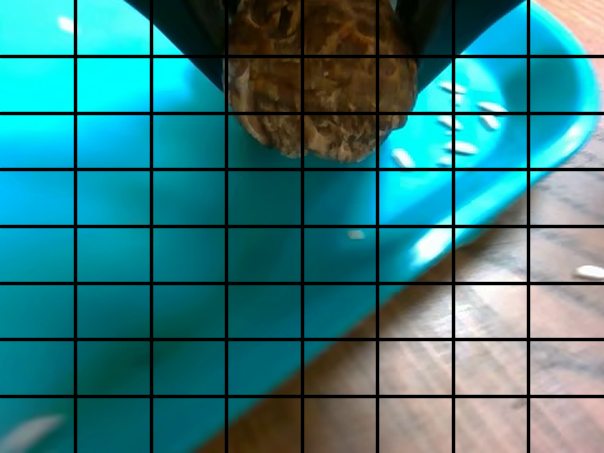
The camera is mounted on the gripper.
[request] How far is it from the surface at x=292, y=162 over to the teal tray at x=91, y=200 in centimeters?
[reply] 4.1 cm
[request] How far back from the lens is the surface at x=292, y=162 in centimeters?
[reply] 9.0 cm
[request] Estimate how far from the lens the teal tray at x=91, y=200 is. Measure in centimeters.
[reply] 8.2 cm
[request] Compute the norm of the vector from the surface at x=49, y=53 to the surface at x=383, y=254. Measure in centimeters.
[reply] 10.2 cm
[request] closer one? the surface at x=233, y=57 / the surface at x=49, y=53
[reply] the surface at x=233, y=57
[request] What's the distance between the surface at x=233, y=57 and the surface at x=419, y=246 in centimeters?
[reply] 4.6 cm
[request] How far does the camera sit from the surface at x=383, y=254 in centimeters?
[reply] 7.4 cm
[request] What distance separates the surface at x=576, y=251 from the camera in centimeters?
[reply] 8.6 cm
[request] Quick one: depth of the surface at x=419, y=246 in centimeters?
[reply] 7.3 cm
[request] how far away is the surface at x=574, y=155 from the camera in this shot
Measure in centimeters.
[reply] 10.4 cm
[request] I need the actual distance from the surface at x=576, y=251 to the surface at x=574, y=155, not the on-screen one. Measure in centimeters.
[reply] 3.2 cm
